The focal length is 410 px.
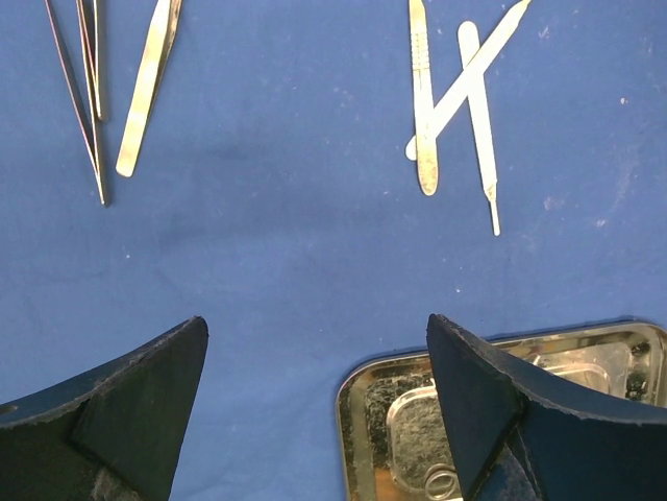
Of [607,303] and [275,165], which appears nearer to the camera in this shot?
[275,165]

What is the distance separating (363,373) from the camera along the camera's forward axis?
274 millimetres

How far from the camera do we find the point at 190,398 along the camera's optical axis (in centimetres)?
12.8

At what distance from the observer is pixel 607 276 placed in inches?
10.74

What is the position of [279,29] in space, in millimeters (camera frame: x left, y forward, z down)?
(32, 216, -120)

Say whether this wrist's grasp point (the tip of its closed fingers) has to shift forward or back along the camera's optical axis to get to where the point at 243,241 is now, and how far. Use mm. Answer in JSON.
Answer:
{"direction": "forward", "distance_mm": 97}

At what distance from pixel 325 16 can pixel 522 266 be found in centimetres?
19.2

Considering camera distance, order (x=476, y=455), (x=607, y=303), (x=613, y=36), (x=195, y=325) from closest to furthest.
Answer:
1. (x=476, y=455)
2. (x=195, y=325)
3. (x=613, y=36)
4. (x=607, y=303)

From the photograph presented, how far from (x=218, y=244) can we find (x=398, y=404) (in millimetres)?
167

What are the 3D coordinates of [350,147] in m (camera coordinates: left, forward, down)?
(-0.006, 0.237, -0.062)

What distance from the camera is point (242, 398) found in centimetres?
27.2

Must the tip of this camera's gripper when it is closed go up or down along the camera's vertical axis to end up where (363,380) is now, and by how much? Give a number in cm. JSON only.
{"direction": "down", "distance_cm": 6.2}

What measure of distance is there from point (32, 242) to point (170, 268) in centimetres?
7.8

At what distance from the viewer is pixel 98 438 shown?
78 millimetres

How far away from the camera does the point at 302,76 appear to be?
8.80 inches

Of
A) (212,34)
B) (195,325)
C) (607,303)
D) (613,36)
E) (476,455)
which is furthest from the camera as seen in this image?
(607,303)

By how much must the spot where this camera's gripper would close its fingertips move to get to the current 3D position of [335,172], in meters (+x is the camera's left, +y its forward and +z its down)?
(-0.005, 0.091, -0.072)

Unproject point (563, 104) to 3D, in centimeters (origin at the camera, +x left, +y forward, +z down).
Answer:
(-13.4, 24.2, -8.9)

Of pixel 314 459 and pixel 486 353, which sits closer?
pixel 486 353

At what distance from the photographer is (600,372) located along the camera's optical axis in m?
0.297

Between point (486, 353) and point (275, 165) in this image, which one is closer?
point (486, 353)

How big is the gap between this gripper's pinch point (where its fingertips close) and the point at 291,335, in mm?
121

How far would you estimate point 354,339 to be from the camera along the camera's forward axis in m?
0.267

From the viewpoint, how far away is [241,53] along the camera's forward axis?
0.217 meters

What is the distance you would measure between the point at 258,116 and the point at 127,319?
0.148 metres

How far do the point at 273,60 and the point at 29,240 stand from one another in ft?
0.571

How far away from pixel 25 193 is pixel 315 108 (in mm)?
170
